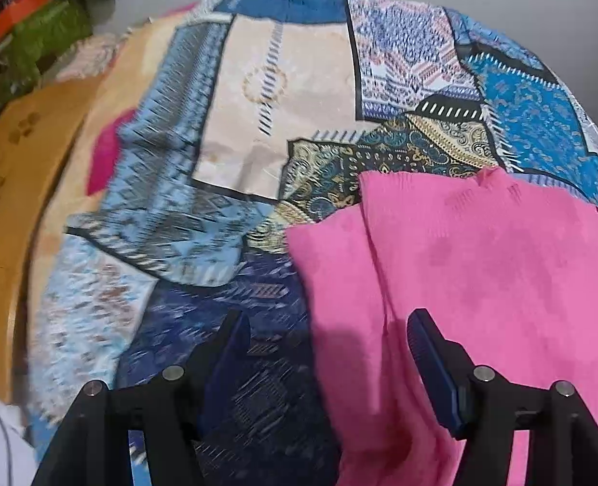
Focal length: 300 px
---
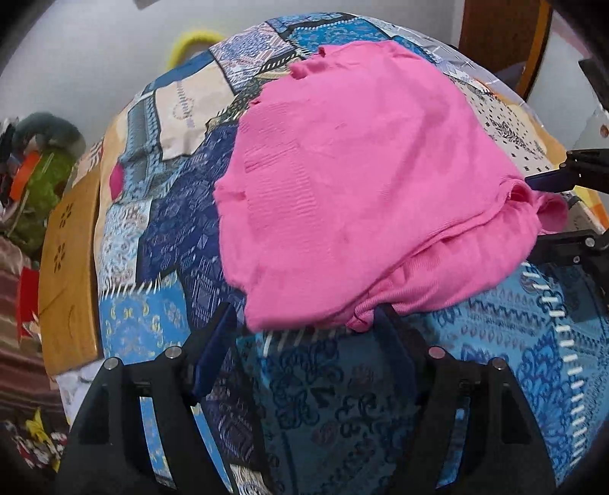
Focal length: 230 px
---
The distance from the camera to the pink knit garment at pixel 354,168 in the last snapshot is 151 millimeters.
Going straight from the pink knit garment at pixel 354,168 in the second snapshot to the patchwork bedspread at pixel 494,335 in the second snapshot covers 134 millimeters.
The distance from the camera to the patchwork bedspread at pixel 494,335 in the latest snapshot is 79 millimeters.
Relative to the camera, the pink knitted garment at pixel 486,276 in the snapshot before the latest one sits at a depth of 153 millimeters.
